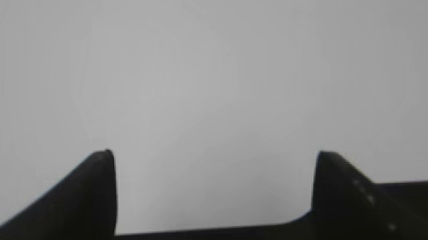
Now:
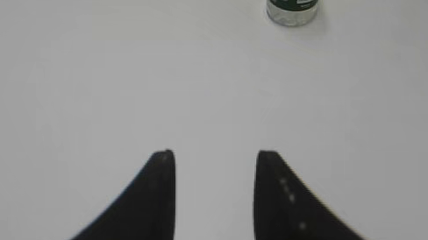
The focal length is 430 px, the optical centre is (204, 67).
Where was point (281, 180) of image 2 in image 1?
on the gripper
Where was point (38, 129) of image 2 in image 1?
out of view
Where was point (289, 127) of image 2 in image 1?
[264, 30]
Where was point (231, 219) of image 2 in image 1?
[200, 129]
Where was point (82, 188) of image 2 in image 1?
[39, 97]
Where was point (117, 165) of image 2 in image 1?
[76, 71]
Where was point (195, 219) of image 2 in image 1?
[162, 129]
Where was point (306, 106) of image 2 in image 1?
[284, 6]
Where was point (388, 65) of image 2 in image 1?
out of view
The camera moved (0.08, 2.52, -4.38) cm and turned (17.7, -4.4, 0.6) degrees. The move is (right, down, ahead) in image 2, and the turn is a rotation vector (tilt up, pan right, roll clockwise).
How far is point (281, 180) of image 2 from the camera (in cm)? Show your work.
Same point in image 1: it moves with the camera, so can't triangulate
Depth by eye ≈ 9.8 cm
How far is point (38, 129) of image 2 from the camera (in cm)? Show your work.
Same point in image 1: out of view, so can't triangulate
Depth by eye ≈ 41.1 cm
